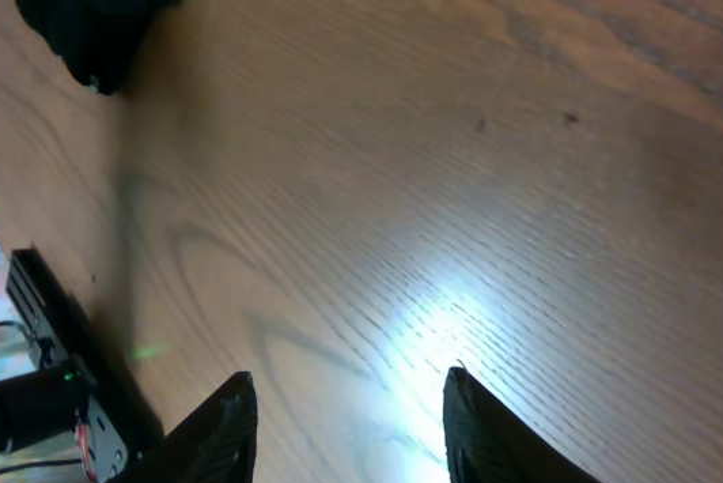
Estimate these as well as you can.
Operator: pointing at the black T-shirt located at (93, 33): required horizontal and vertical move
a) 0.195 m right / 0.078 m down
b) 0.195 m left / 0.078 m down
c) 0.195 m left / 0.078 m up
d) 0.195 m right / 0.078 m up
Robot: c)
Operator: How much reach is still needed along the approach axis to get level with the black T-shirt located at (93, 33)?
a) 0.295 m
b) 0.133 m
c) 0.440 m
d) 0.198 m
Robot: a)
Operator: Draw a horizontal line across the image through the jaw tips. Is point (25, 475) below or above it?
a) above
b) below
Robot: b)
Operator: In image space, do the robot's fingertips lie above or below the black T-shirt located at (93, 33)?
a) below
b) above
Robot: a)
